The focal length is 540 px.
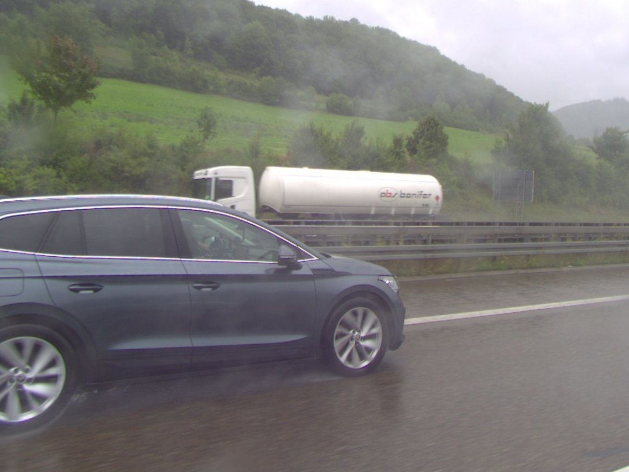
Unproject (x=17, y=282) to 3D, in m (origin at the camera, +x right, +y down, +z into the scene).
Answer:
(-2.00, 0.30, 3.72)

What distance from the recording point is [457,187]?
29.2 m

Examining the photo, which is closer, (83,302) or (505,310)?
(83,302)

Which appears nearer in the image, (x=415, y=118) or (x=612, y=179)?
(x=415, y=118)

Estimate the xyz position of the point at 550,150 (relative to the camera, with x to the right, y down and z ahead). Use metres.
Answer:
(24.60, -8.63, 56.23)

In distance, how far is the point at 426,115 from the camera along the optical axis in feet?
166

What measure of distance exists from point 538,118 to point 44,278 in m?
60.4

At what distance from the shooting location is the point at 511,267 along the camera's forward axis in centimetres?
1416

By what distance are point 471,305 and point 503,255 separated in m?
6.64

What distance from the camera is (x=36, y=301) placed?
374 centimetres

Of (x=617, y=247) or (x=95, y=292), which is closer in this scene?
(x=95, y=292)

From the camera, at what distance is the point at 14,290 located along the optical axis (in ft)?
12.0

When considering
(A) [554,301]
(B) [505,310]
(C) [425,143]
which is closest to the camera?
(B) [505,310]

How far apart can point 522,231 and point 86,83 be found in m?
30.8

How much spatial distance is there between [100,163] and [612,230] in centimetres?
2664

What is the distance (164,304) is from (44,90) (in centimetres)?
3658

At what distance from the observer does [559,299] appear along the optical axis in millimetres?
9398

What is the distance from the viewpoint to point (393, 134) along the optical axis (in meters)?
46.8

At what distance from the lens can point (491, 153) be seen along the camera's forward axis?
54027 millimetres

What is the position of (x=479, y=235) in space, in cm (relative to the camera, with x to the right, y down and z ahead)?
(501, -2, 1646)

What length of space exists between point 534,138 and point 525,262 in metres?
43.9

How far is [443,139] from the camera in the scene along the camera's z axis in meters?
51.2

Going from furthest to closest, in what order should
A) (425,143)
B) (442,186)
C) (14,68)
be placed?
(425,143) → (14,68) → (442,186)
